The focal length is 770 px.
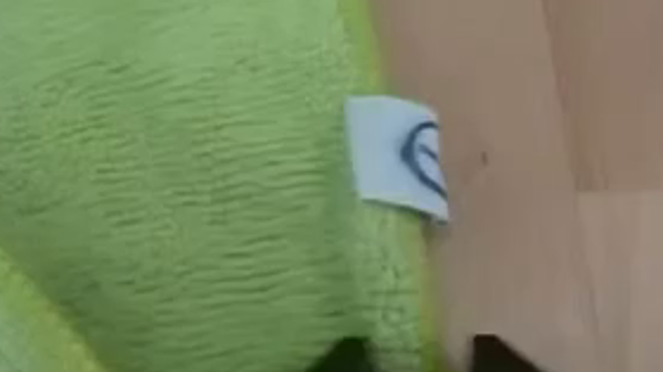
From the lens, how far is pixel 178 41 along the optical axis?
128 millimetres

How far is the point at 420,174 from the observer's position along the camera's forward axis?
11.0 centimetres

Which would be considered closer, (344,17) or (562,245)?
(562,245)

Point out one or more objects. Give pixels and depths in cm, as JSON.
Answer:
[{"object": "lime green towel", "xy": [36, 167], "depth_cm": 12.1}, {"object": "small white tag", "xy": [394, 159], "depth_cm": 11.1}]

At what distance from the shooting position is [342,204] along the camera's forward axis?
0.370 feet

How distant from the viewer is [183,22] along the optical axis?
13.0 centimetres

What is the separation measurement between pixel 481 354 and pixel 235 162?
0.157 feet

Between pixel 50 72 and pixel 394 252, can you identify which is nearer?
pixel 394 252

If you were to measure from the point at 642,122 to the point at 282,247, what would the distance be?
0.054 m

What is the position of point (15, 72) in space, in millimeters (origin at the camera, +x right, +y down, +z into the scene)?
(-52, -18, 128)

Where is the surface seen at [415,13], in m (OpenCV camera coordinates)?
(0.013, -0.027, 0.123)

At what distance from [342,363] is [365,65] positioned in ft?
0.166

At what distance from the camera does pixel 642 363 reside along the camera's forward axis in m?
0.095

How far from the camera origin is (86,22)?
0.430 feet

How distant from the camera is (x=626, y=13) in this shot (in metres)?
0.116

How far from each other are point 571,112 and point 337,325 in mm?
45

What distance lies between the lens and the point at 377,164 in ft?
0.364
